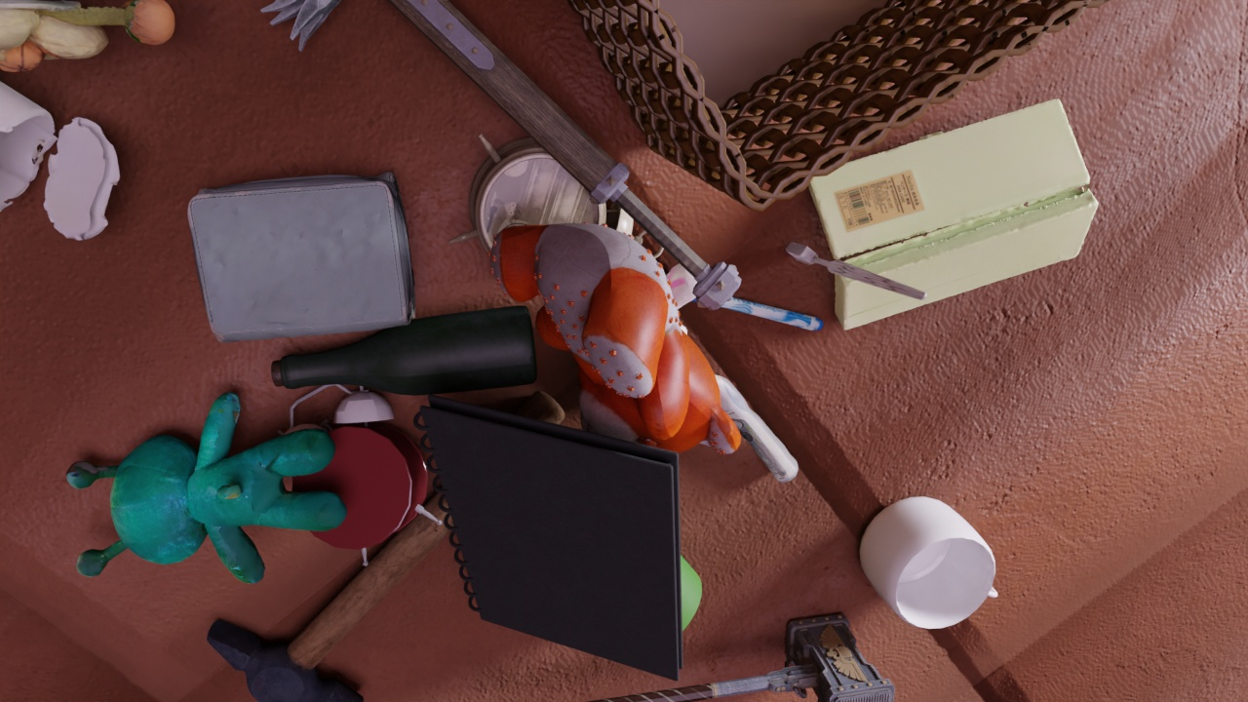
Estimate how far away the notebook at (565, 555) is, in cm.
59.5
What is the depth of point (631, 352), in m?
0.50
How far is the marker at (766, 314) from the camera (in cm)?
66.2
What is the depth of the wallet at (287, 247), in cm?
57.4
